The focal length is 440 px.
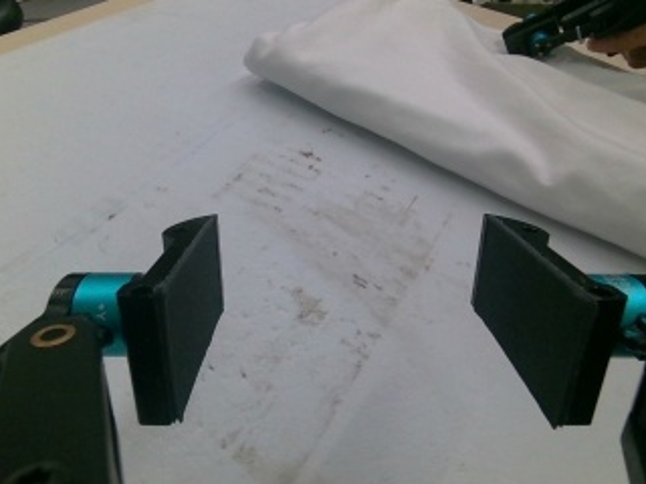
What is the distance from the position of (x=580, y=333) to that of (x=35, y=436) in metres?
0.08

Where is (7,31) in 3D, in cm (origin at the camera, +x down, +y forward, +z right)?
(-46.1, 93.0, -69.0)

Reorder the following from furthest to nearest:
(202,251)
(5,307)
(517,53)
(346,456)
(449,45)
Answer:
1. (517,53)
2. (449,45)
3. (5,307)
4. (346,456)
5. (202,251)

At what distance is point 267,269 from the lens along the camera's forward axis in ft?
0.72

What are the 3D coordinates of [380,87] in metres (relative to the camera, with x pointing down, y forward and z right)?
(-0.102, 0.290, 0.038)

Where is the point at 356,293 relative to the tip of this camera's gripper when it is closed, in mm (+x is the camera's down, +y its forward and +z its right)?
(18, 102, 10)

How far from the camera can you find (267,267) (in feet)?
0.73

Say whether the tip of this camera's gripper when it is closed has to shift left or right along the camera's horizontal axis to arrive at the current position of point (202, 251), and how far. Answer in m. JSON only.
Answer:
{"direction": "left", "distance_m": 0.033}

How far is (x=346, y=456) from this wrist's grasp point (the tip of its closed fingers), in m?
0.09

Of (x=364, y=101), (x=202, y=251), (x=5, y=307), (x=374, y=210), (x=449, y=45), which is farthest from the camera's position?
(x=449, y=45)

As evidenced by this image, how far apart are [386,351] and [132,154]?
0.20m

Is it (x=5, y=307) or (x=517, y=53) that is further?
(x=517, y=53)

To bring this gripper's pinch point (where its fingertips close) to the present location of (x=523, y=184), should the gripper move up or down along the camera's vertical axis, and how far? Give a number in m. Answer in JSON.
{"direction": "up", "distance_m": 0.042}

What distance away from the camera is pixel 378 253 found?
235 mm

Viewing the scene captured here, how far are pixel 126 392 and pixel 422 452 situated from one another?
0.12 m

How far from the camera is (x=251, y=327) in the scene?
198mm

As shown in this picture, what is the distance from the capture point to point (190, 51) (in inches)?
14.63

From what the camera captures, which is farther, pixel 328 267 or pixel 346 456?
pixel 328 267

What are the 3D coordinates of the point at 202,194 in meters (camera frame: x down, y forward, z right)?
(-0.028, 0.253, -0.070)

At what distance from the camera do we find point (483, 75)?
1.021 ft

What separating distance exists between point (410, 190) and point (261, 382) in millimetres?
151

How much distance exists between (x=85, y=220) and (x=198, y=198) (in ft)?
0.20

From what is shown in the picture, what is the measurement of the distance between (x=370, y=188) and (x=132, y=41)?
0.865ft

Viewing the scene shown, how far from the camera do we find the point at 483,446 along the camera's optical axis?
173 millimetres

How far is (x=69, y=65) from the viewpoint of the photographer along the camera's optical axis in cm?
34.0

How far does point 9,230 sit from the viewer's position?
0.22 m

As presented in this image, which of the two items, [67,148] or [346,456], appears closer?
[346,456]
